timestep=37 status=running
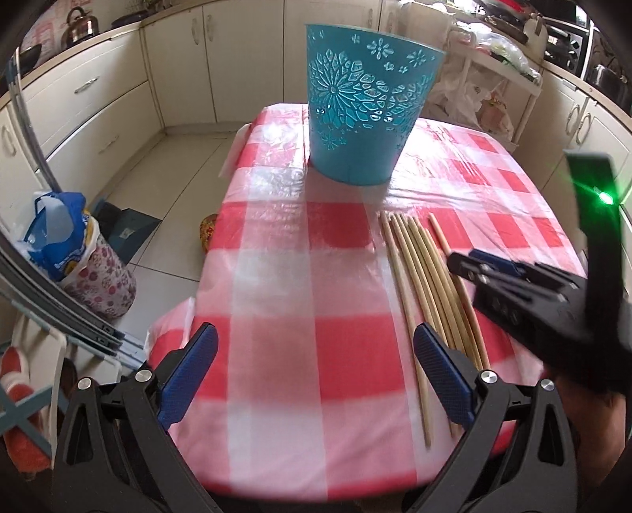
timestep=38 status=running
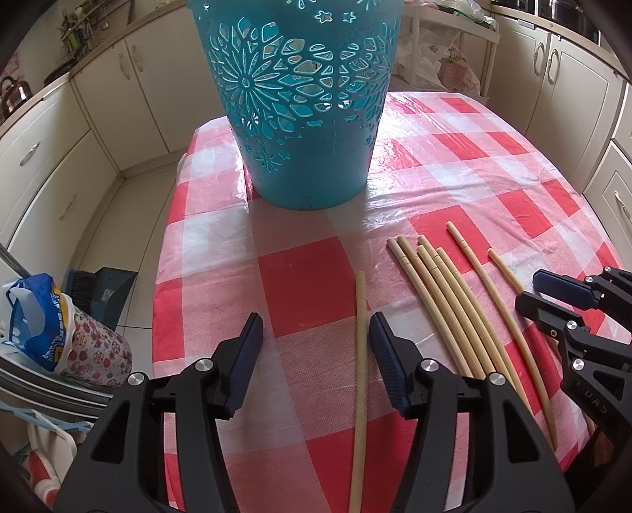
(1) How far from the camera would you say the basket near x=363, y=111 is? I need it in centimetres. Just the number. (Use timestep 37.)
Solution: 17.5
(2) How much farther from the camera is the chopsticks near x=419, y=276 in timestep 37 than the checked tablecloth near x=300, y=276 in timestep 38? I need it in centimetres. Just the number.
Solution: 3.8
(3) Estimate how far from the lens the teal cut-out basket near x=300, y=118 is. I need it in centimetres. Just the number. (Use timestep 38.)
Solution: 11.3
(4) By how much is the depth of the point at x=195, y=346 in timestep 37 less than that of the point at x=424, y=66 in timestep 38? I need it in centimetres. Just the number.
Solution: 42.7
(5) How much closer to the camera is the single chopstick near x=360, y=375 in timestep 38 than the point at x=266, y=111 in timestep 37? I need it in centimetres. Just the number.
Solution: 23.9
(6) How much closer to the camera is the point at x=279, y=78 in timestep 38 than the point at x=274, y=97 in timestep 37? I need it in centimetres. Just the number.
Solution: 85.0
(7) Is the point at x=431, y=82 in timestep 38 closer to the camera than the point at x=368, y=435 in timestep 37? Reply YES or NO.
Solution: NO
